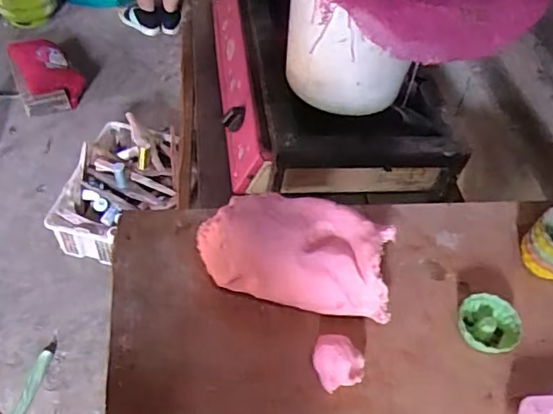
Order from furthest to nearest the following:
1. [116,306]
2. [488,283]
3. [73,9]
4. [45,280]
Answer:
[73,9] > [45,280] > [488,283] > [116,306]

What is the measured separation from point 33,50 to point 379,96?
1.756 metres

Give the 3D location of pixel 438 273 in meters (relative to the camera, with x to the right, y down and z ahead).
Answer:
(0.181, 0.074, 0.625)

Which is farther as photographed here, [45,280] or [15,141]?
[15,141]

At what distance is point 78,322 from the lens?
1.544 metres

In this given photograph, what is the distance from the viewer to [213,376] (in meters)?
0.518

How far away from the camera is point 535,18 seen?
0.663 metres

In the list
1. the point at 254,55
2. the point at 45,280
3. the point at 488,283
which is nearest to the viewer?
the point at 488,283

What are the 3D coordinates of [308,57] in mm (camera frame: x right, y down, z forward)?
(48, -224, 831)

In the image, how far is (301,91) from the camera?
905 millimetres

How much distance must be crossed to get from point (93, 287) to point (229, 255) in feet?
3.982

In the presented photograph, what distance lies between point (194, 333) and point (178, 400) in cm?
6.6

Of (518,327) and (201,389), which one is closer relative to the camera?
(201,389)

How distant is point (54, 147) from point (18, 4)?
941 mm

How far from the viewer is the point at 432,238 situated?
0.650m

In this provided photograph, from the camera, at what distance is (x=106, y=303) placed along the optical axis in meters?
1.604

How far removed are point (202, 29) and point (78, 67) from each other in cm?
125.6

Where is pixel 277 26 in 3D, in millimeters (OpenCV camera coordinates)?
(2, -340, 1041)

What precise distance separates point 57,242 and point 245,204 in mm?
1324

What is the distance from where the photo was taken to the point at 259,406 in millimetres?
505

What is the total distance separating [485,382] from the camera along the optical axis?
0.552 meters

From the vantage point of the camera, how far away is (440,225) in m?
0.677

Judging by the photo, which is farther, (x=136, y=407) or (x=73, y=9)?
(x=73, y=9)
